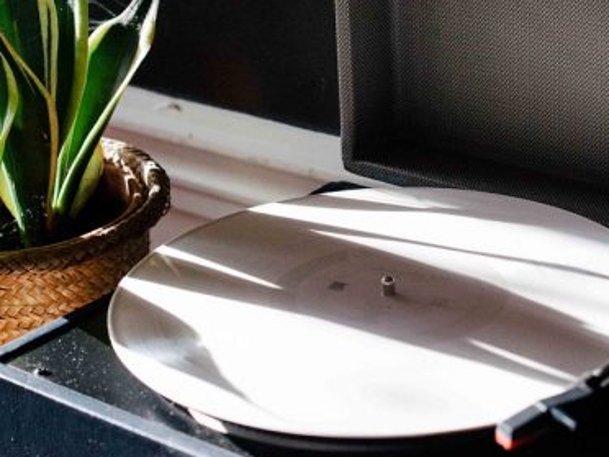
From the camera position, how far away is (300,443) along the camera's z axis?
2.47 ft

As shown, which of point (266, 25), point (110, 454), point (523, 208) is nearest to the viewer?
point (110, 454)

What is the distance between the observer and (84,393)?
83cm

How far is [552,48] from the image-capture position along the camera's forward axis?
1016 millimetres

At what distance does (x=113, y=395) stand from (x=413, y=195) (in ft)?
0.88

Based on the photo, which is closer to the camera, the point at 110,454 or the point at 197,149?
the point at 110,454

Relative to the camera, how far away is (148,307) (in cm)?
88

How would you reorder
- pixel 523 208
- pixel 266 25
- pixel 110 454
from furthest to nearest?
pixel 266 25 > pixel 523 208 > pixel 110 454

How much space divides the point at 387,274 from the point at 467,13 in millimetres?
234

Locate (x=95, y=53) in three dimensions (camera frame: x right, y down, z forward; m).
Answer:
(-0.13, -0.11, 1.02)

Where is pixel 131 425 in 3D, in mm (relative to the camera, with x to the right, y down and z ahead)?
(-85, 98, 795)

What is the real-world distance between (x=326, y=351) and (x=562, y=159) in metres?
0.29

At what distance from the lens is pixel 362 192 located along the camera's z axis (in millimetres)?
1024

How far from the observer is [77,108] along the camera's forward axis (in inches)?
39.9

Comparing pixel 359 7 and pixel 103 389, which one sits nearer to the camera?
pixel 103 389

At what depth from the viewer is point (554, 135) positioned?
1.04 m

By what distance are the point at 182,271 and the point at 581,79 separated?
291mm

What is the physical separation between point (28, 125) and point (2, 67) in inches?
1.9

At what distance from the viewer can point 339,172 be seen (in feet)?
4.04

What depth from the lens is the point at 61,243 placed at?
0.98m

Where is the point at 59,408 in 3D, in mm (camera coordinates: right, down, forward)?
(-126, 93, 826)

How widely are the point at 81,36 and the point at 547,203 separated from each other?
0.32 m
